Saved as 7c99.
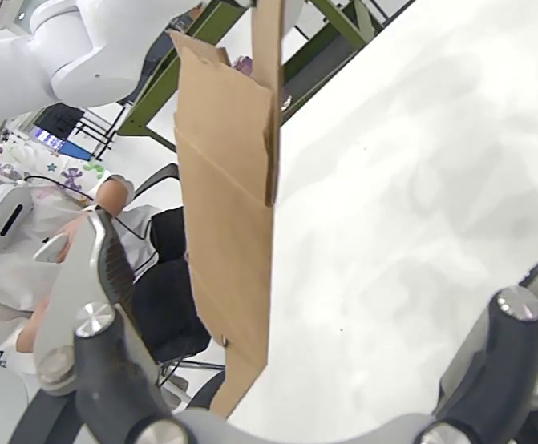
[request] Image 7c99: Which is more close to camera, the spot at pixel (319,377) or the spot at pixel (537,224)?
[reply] The spot at pixel (537,224)
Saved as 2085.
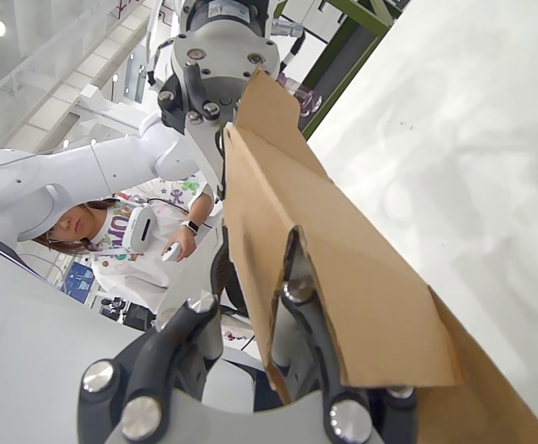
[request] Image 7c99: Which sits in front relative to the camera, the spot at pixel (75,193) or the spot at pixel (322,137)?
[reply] The spot at pixel (322,137)
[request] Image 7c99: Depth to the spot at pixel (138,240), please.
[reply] 0.983 metres
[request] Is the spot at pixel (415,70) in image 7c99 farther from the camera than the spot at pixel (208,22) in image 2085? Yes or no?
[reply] Yes
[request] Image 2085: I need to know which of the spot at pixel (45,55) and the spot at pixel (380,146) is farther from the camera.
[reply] The spot at pixel (45,55)
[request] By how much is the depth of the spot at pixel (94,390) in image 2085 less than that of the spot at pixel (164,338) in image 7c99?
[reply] 0.817 metres
